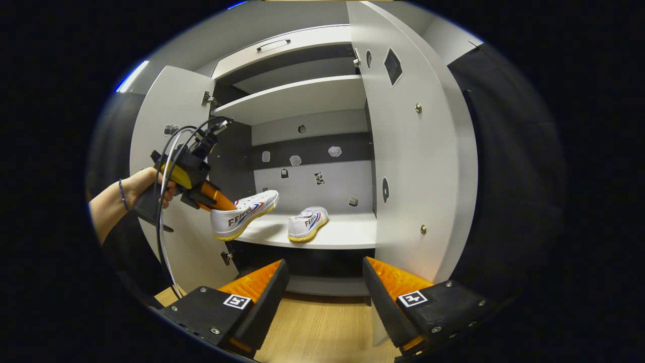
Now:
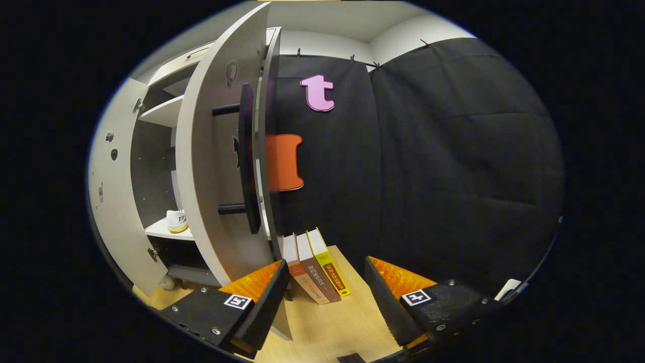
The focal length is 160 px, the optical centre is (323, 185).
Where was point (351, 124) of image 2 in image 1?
hidden
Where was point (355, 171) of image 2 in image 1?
hidden
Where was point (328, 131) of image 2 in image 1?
hidden
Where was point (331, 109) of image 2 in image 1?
hidden
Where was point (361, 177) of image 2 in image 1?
hidden
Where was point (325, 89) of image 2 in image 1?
hidden
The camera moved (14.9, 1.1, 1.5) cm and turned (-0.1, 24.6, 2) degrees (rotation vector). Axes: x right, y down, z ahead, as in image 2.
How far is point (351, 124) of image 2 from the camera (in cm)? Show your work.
Same point in image 1: hidden, so can't triangulate
Estimated depth ≈ 86.8 cm
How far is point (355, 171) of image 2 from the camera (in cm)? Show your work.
Same point in image 1: hidden, so can't triangulate
Estimated depth ≈ 89.2 cm
